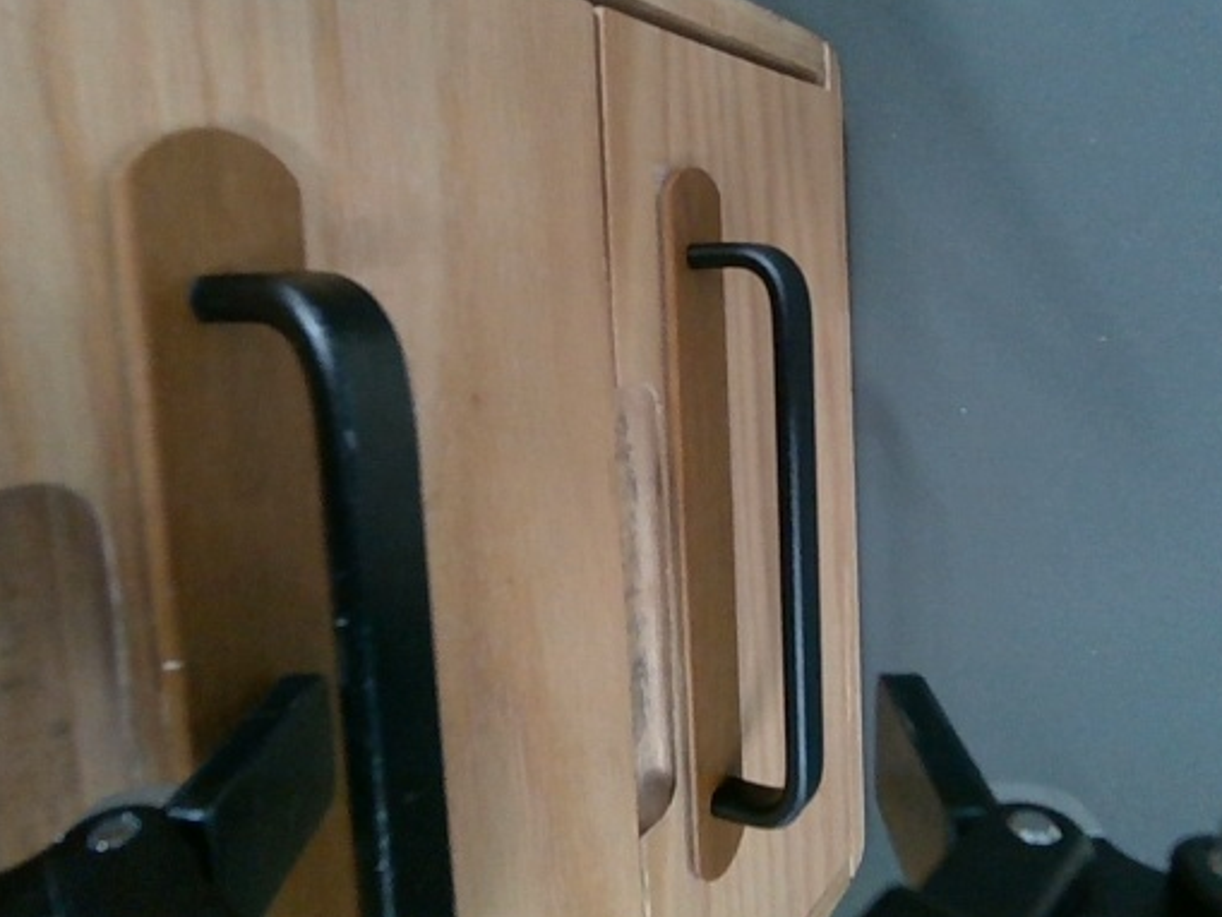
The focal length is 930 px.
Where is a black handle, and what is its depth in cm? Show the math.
Pixel: (334, 325)
Opposite edges: (282, 273), (453, 901)
Apparent span = sqrt((453 - 282)^2 + (901 - 273)^2) = 651 px
True span: about 9.2 cm
Distance = focal length * true span / apparent span = 930 * 9.2 / 651 = 13.1 cm
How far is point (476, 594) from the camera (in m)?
0.185
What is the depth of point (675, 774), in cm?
24.7
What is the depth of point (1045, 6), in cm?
31.5
